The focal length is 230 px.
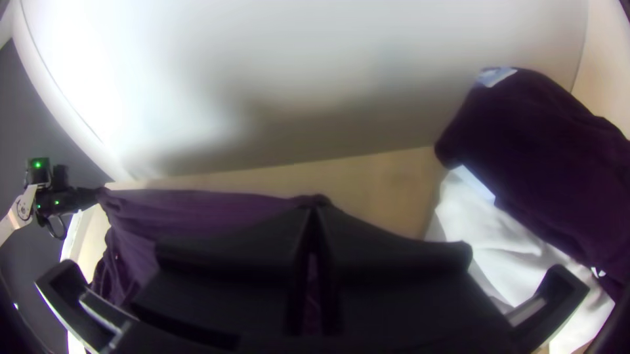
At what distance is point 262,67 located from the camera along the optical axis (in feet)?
1.329

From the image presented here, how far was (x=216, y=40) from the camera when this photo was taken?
361 mm

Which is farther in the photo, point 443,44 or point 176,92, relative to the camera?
point 176,92

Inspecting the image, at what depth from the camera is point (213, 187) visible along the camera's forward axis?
316 mm

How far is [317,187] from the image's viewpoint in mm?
265

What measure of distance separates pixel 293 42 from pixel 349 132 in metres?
0.238

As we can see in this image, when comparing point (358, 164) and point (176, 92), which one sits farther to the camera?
point (176, 92)

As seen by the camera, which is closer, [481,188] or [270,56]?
[481,188]

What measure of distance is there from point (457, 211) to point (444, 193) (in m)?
0.019

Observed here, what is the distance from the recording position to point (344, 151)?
554 millimetres

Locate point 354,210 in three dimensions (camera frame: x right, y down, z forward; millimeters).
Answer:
(41, 64, 231)

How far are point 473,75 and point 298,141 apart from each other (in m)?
0.426

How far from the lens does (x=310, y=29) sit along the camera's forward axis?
1.105ft

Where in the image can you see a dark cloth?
(539, 151)

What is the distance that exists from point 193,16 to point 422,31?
408 millimetres

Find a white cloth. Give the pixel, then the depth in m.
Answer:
(489, 223), 0.111 m

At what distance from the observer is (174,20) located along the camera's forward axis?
32.3 cm

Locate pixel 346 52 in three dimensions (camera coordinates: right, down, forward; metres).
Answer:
(0.054, -0.170, 0.363)

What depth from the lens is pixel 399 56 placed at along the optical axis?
0.353 metres
